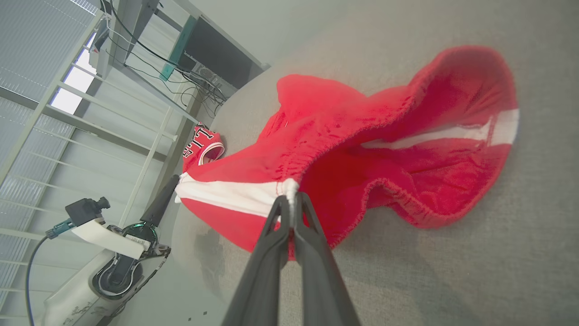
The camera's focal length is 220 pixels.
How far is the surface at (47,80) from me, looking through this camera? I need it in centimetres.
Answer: 161.8cm
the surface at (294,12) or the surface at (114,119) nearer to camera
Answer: the surface at (294,12)
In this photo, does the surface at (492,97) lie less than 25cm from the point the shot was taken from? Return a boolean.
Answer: true
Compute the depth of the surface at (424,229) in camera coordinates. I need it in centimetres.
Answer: 15.3cm
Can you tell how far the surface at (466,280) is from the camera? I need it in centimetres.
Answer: 12.9cm
